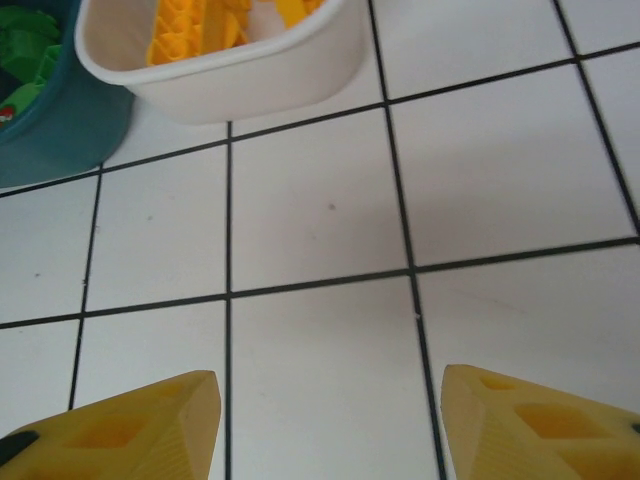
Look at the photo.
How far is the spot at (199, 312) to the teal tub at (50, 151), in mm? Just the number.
138

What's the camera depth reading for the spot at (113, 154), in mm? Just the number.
275

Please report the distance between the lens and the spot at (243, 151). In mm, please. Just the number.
245

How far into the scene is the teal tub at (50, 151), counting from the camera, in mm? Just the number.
240

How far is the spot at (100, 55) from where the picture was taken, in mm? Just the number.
220

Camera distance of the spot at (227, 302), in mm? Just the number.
216

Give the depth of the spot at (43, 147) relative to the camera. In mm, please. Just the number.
235

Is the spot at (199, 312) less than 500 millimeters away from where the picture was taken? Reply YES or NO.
YES

